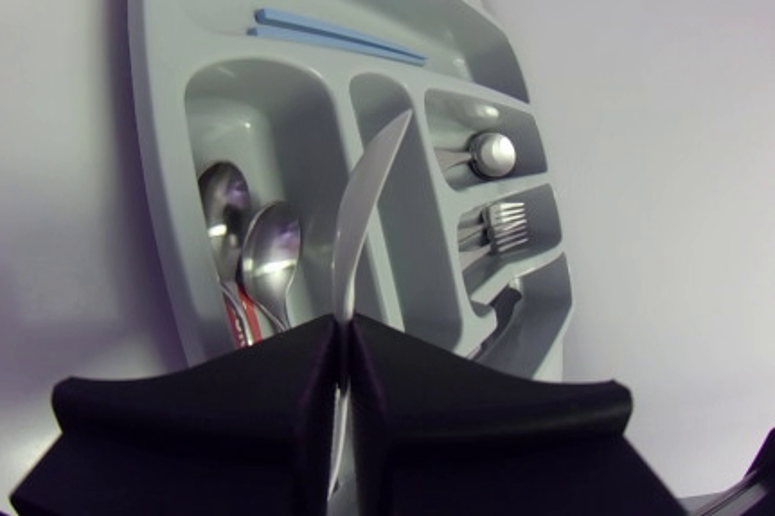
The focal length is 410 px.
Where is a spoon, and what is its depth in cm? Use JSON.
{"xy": [270, 254], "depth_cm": 14.3}
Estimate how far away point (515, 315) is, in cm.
33.6
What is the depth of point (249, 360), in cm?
6.4
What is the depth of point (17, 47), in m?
0.090
